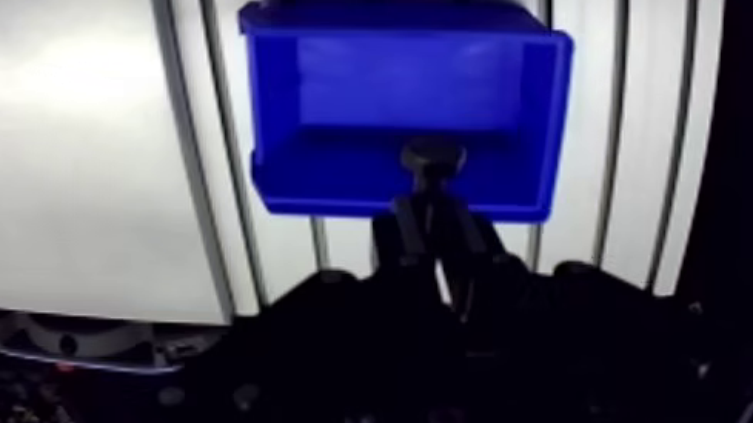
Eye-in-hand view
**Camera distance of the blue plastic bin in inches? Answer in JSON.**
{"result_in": 14.1}

